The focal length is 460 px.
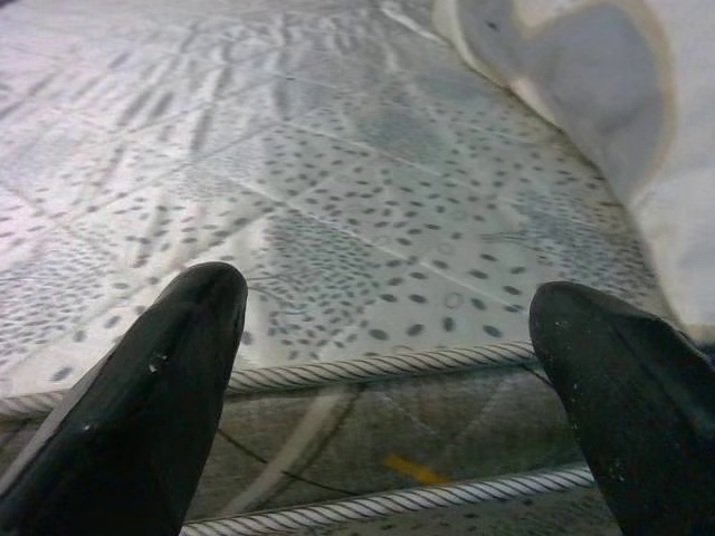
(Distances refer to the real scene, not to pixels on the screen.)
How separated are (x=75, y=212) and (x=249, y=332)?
0.177m

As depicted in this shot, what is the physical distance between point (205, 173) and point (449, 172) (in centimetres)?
17.8

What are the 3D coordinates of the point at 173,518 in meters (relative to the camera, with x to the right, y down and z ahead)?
(-0.029, 0.039, 0.071)

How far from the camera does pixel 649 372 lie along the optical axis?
0.214ft

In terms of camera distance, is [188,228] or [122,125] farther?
[122,125]

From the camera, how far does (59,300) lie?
0.772 ft

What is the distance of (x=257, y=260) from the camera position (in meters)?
0.253

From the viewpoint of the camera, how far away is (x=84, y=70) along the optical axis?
0.563m

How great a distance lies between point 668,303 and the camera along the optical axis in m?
0.202

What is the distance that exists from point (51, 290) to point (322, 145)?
0.691 ft

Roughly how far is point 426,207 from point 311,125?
0.522 feet

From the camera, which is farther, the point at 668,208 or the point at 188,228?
the point at 188,228

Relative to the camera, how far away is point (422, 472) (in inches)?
8.11

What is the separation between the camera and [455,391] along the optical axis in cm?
19.6

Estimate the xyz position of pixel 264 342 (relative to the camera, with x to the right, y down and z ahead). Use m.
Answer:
(-0.044, 0.034, 0.208)

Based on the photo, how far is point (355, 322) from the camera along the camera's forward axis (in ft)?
0.708

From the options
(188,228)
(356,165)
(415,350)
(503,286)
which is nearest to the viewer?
(415,350)

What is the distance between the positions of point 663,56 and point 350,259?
7.64 inches

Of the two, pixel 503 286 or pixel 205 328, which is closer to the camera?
pixel 205 328

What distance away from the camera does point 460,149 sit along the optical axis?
1.176ft

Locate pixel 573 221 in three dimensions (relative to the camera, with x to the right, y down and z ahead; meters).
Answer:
(0.129, -0.028, 0.278)

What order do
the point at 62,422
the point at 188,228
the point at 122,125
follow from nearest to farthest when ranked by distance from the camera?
the point at 62,422 < the point at 188,228 < the point at 122,125

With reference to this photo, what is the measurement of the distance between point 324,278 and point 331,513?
111 millimetres
